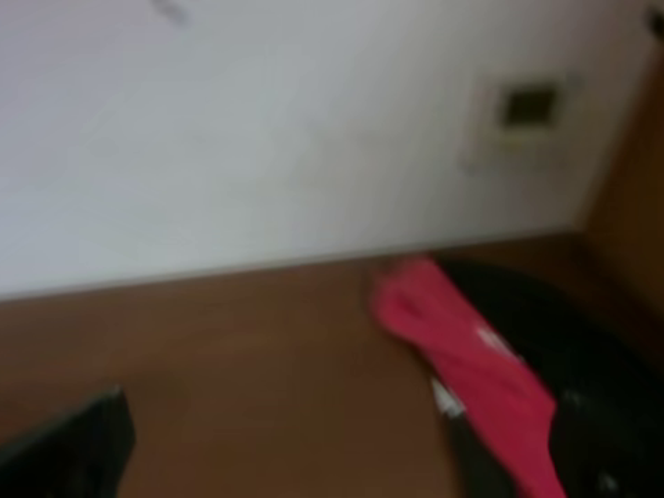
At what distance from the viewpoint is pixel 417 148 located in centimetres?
57.6

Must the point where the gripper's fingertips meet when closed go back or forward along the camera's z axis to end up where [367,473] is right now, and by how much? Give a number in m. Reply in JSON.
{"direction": "forward", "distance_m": 0.328}

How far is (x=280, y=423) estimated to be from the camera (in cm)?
45.9

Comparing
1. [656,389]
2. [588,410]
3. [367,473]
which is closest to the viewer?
[588,410]

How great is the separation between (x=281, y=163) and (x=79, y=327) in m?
0.317

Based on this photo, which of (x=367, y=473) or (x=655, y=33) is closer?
(x=367, y=473)

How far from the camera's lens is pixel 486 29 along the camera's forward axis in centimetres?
49.3

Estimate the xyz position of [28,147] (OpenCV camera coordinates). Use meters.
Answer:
(-0.321, -0.108, 0.477)

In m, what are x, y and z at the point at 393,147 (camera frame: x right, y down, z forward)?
(0.079, -0.129, 0.568)

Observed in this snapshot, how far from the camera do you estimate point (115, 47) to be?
1.431ft

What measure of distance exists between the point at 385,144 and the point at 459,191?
147 mm

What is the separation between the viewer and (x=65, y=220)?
0.538m

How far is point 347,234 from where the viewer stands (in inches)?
25.49

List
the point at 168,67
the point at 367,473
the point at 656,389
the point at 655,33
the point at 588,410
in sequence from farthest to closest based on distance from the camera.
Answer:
the point at 655,33
the point at 656,389
the point at 168,67
the point at 367,473
the point at 588,410

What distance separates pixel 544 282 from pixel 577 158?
0.630ft

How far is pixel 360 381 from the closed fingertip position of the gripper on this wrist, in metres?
0.421

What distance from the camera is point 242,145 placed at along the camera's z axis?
52.9cm

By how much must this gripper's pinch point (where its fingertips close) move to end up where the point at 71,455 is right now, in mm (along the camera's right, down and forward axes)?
(-45, 0, -20)

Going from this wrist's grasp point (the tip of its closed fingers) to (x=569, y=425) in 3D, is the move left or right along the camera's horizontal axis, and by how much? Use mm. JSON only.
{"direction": "right", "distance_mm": 45}

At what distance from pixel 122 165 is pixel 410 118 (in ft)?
1.120

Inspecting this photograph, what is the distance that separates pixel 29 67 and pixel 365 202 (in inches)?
15.77

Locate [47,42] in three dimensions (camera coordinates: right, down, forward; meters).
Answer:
(-0.266, -0.194, 0.421)

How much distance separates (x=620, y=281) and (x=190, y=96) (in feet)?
2.043

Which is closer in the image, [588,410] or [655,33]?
[588,410]

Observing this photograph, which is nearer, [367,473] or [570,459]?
[570,459]

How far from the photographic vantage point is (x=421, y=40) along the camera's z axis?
488 millimetres

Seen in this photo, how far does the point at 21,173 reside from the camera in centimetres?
49.1
